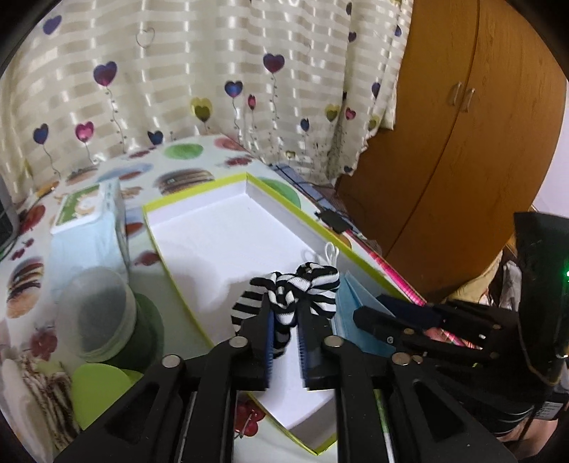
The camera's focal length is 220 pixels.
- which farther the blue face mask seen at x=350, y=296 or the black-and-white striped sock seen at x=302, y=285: blue face mask
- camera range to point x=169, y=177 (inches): 12.8
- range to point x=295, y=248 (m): 0.250
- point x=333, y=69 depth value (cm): 55.9
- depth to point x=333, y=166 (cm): 89.8
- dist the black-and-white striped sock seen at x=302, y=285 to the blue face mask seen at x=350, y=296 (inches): 2.9
